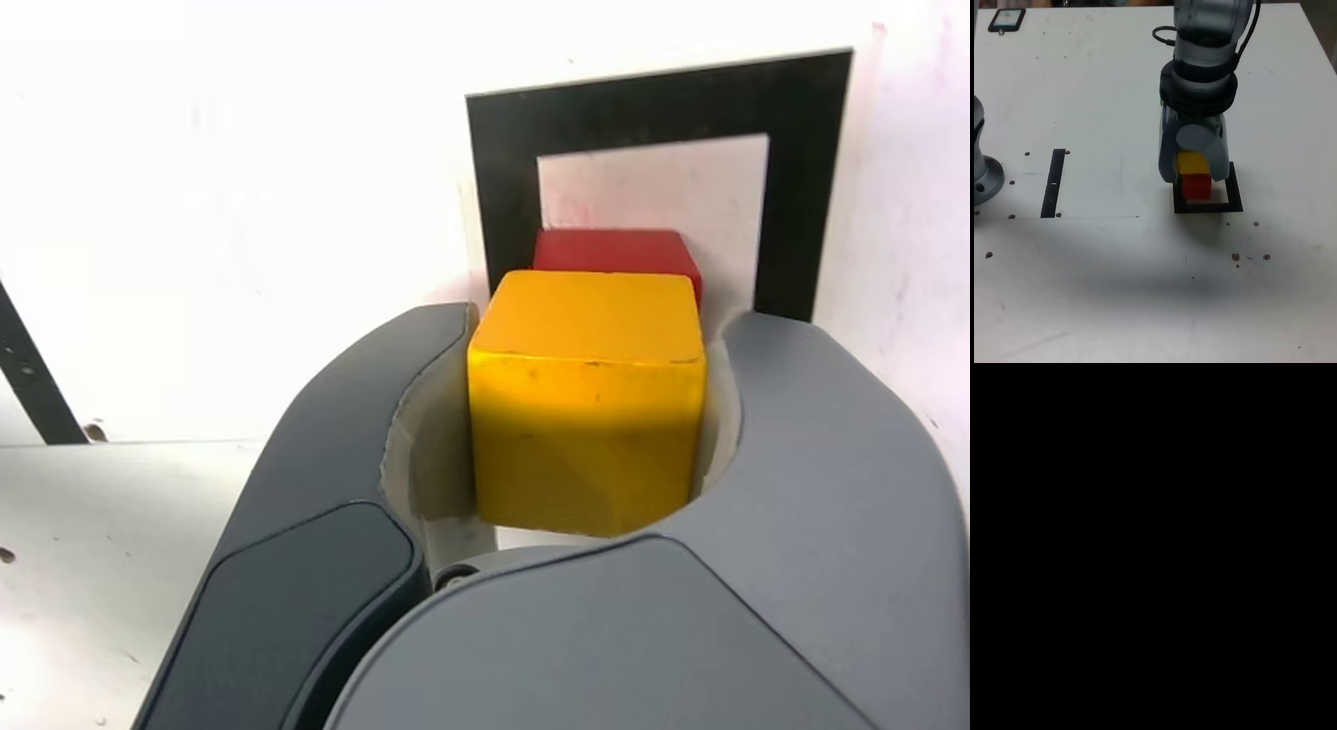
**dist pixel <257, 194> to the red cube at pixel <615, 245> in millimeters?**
~108 millimeters.

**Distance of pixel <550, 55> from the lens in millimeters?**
~156 millimeters.

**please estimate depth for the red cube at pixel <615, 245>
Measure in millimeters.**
~163 millimeters.

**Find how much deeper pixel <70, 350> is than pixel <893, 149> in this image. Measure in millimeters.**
~59 millimeters.

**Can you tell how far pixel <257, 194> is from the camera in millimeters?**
~182 millimeters.

